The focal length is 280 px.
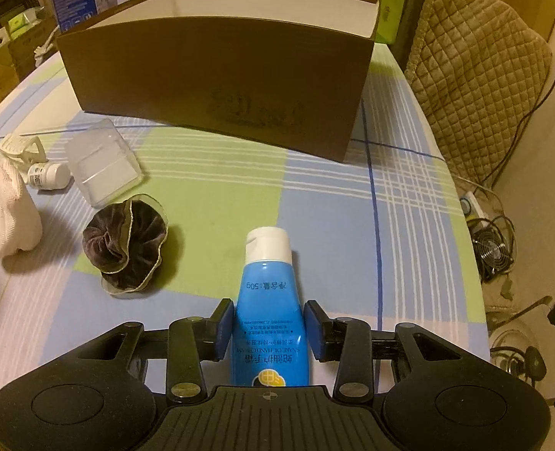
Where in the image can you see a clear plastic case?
[102, 161]

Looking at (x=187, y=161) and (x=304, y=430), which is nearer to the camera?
(x=304, y=430)

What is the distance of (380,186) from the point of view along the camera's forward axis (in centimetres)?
23.3

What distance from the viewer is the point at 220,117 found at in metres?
0.248

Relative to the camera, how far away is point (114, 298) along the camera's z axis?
0.546 feet

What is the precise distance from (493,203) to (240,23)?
2.725ft

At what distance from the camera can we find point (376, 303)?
0.173 meters

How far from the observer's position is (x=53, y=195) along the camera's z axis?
0.218m

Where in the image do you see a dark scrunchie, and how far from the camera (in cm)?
(125,242), 14.9 cm

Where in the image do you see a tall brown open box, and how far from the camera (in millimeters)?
[213, 84], 219 millimeters

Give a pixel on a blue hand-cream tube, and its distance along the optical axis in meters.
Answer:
[270, 299], 0.132 meters

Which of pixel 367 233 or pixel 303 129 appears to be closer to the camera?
pixel 367 233

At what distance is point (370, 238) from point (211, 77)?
0.181 meters

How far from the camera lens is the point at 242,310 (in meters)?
0.133

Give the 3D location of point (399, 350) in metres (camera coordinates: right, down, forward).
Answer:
(0.038, 0.038, 0.076)

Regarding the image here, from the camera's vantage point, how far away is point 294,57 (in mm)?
178

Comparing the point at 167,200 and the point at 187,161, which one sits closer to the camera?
the point at 167,200

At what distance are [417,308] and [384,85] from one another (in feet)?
1.011

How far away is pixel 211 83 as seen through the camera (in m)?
0.218

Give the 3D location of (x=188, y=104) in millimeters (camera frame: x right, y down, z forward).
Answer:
(-83, -115, 245)

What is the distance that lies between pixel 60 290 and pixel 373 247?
0.772 feet
